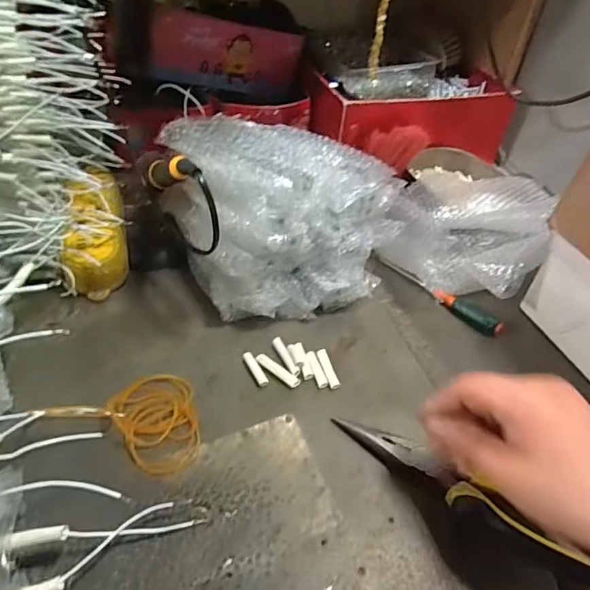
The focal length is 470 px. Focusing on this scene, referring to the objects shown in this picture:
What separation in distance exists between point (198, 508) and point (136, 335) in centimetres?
16.9

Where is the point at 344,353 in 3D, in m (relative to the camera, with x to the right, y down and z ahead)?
(0.043, 0.052, 0.414)

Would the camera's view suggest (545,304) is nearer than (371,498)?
No

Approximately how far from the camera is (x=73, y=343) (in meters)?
0.409

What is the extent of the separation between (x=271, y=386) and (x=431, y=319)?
6.93 inches

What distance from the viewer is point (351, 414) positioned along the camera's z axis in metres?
0.370

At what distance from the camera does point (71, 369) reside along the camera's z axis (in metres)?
0.388

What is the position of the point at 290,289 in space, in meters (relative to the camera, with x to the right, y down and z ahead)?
(-0.004, -0.005, 0.431)

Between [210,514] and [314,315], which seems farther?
[314,315]

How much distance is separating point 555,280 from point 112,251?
1.338 feet

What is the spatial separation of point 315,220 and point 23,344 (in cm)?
27.4

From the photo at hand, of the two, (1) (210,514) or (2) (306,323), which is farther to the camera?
(2) (306,323)

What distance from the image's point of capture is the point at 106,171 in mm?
528

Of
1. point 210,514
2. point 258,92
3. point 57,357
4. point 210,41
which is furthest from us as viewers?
point 258,92

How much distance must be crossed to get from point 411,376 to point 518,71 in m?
0.509

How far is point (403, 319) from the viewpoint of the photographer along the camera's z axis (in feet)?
1.496

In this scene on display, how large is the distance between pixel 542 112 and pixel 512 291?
0.352 metres

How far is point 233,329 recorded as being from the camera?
426 millimetres

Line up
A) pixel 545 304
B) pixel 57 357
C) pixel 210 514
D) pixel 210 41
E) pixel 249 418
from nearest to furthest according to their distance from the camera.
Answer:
pixel 210 514
pixel 249 418
pixel 57 357
pixel 545 304
pixel 210 41

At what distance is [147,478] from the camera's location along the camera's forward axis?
0.316 metres

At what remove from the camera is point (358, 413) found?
37.0cm

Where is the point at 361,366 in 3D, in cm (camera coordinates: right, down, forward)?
(5.7, 6.1, 40.4)

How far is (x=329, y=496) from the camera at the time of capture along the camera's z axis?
12.59 inches
